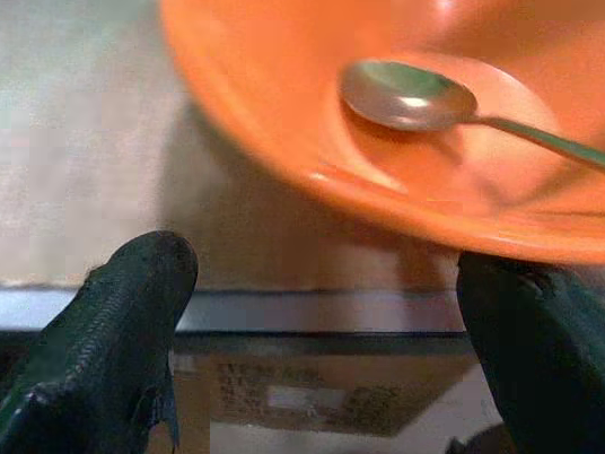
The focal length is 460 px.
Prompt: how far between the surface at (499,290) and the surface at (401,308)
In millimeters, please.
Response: 44 mm.

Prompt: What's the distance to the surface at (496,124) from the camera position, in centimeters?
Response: 14.7 cm.

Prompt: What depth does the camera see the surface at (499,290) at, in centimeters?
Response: 8.4 cm.

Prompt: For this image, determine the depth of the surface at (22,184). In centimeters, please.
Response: 14.0 cm.

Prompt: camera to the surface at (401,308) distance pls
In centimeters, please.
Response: 12.5 cm.

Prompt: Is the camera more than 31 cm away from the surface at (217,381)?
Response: Yes.

